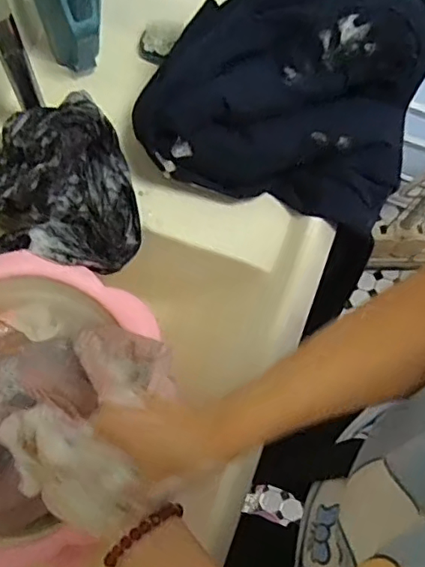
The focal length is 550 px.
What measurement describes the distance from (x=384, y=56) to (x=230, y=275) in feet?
0.744

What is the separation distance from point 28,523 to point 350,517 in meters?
0.325

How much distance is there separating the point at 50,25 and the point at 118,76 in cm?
8.5

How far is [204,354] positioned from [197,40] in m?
0.299

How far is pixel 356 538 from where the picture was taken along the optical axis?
13.33 inches

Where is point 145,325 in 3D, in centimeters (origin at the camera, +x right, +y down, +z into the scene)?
(-7.1, 4.6, 55.5)

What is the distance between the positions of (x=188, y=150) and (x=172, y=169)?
24 millimetres

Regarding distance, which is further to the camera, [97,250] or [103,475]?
[97,250]

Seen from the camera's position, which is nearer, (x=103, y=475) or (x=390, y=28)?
(x=103, y=475)

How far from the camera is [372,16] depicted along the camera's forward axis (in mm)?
545

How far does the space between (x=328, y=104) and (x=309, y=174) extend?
59 millimetres

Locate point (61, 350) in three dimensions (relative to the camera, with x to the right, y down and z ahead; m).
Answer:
(-0.163, 0.074, 0.562)

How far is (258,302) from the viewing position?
579mm

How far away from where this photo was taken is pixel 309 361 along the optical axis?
0.364 meters

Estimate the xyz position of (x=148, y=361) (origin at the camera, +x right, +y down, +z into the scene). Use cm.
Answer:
(-6.1, 7.4, 49.9)

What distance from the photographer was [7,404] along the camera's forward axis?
53.2cm

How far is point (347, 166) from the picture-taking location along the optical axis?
0.565 metres

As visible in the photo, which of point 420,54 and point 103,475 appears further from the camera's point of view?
point 420,54

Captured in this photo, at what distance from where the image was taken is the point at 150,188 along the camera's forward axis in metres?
0.583

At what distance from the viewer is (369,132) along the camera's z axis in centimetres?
56.3

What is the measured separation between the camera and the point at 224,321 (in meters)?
0.589
